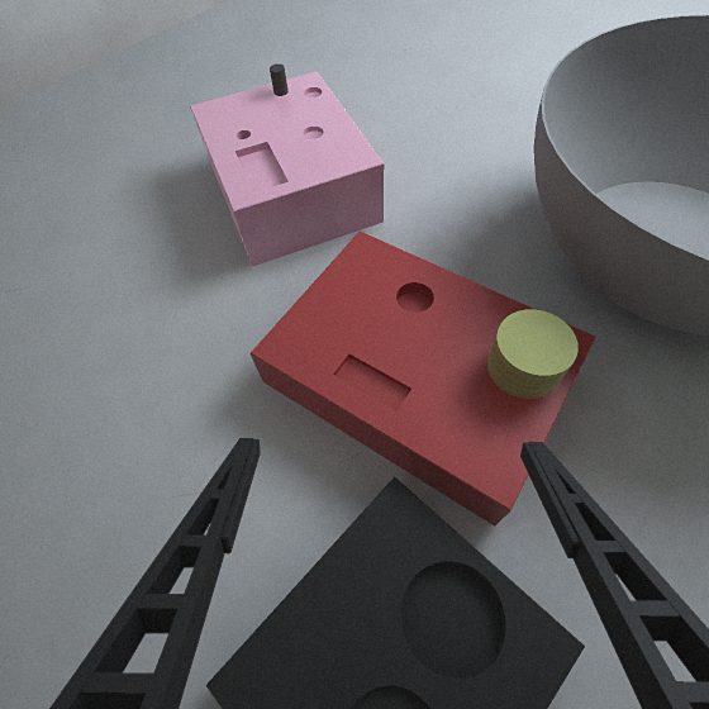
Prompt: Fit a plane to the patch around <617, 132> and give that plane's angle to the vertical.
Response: 33°

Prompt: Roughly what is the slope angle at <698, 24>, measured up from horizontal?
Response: 87°

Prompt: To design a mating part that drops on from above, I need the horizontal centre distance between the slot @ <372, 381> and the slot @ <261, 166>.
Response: 16.0 centimetres

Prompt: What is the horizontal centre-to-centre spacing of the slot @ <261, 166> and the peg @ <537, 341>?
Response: 19.8 centimetres

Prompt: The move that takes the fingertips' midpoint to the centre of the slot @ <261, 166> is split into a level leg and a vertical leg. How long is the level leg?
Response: 21.6 centimetres

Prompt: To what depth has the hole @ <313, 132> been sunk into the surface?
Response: 0.3 centimetres

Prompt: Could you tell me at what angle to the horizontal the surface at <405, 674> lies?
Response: 0°

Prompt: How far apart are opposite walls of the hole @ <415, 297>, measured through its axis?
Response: 2.0 centimetres

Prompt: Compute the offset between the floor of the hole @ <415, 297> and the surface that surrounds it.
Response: 0.8 centimetres

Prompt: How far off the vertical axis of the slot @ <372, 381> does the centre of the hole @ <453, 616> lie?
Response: 10.4 centimetres

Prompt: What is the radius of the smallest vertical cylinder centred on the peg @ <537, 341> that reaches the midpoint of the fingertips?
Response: 9.4 centimetres

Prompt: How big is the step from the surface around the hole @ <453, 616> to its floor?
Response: 0.6 centimetres

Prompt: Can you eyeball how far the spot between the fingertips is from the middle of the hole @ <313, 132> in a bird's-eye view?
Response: 23.9 centimetres

